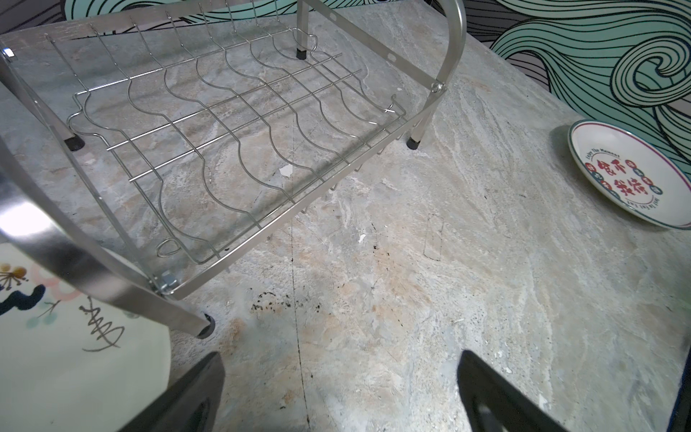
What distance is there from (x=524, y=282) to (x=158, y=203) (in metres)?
0.380

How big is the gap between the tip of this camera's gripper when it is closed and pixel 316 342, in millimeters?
113

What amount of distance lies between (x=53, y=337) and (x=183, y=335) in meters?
0.079

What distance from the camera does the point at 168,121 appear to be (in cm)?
27.9

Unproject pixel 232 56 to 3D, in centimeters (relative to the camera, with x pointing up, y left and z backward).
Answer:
(22.9, 16.0, -35.9)

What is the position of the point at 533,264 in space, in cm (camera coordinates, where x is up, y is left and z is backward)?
(-4.5, -21.8, -27.4)

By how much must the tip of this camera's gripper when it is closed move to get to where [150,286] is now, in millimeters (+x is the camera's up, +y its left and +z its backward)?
(22, 91, -23)

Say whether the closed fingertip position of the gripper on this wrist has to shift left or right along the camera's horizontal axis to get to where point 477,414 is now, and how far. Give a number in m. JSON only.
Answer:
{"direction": "right", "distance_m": 0.047}

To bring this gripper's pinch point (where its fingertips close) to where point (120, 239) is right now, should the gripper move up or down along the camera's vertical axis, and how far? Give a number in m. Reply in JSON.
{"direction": "up", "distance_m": 0.036}

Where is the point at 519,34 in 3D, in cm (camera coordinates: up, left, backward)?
(39.4, -40.2, -54.3)

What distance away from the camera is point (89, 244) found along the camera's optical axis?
8.7 cm

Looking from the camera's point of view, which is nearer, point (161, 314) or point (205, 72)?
point (161, 314)

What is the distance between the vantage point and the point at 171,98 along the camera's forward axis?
0.976ft

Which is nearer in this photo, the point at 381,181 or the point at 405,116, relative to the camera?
the point at 381,181

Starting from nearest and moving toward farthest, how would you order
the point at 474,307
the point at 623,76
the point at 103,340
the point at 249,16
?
the point at 103,340
the point at 474,307
the point at 249,16
the point at 623,76

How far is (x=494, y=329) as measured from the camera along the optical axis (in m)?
0.229

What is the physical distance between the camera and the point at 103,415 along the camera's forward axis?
14.9 centimetres

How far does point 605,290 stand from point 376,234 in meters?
0.270

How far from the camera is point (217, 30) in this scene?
0.385 metres

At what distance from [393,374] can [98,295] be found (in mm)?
192

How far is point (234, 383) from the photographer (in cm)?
17.5

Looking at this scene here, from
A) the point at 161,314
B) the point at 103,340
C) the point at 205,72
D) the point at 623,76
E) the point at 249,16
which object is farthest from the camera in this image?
the point at 623,76

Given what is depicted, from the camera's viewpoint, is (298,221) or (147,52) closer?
(298,221)

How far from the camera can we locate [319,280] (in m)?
0.222

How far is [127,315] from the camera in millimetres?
174

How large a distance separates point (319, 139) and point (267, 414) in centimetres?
26.4

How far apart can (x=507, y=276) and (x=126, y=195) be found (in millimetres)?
391
